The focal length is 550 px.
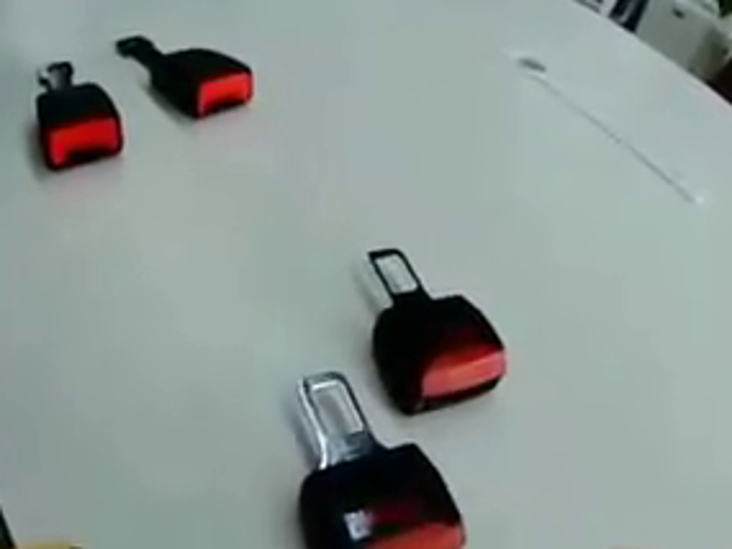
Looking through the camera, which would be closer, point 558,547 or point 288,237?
point 558,547

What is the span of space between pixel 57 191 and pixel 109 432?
16.1 cm

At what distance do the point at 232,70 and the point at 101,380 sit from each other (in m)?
0.236

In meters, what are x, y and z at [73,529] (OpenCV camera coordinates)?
(-0.105, 0.092, 0.160)

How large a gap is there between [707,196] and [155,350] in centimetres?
54.4

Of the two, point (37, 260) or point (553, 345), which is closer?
point (37, 260)

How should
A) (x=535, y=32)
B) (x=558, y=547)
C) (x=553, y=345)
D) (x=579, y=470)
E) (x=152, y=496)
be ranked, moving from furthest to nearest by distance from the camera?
1. (x=535, y=32)
2. (x=553, y=345)
3. (x=579, y=470)
4. (x=558, y=547)
5. (x=152, y=496)

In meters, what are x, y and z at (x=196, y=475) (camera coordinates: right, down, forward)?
(-0.064, 0.076, 0.189)

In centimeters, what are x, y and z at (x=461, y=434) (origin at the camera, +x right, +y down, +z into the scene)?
(4.3, 7.0, 23.0)

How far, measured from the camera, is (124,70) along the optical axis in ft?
1.261

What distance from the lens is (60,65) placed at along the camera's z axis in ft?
1.189

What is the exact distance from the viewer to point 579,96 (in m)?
0.565

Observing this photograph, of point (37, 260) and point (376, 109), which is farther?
point (376, 109)

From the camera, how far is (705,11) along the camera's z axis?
2333 mm

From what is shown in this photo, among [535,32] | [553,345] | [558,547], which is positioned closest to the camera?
[558,547]

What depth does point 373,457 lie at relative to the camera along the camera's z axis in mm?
190

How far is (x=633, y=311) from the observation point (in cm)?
32.2

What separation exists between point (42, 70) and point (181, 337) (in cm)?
29.1

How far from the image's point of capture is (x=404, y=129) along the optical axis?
0.400 m

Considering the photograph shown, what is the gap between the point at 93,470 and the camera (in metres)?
0.178

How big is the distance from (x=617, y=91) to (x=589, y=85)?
0.198 feet

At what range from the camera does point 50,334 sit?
213mm

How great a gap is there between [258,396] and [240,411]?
0.42 inches
